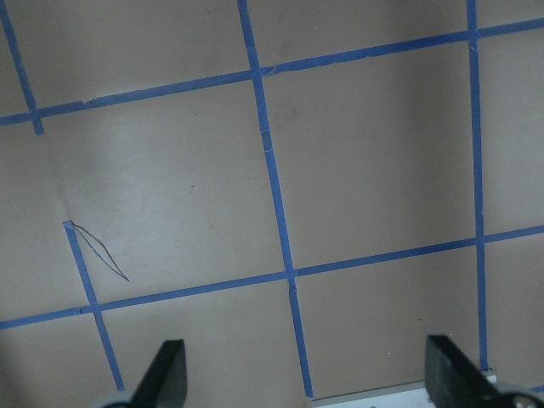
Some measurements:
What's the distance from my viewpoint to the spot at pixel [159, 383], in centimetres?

The camera is 11.5 centimetres from the spot at pixel [159, 383].

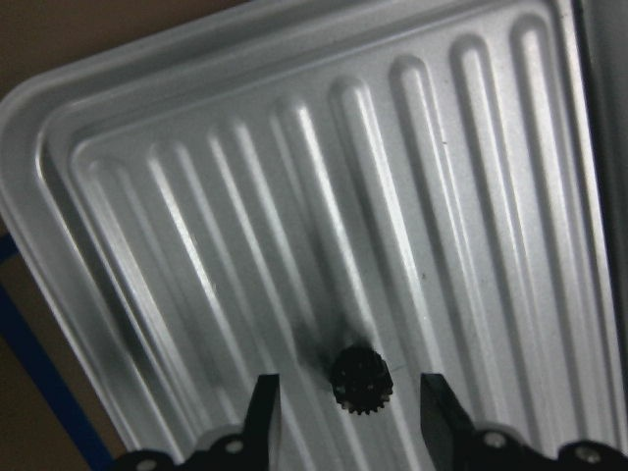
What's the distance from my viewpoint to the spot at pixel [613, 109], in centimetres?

The camera is 15.2 centimetres from the spot at pixel [613, 109].

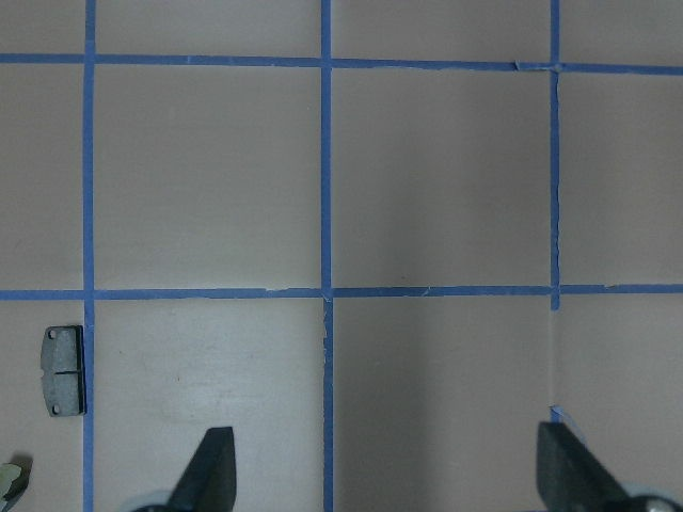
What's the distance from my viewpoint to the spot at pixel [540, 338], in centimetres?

The camera is 52.4 centimetres from the spot at pixel [540, 338].

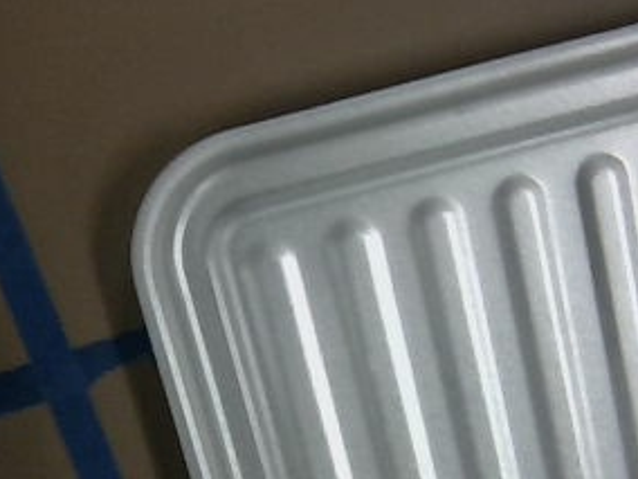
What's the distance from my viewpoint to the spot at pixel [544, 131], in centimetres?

The camera is 24.4 centimetres from the spot at pixel [544, 131].

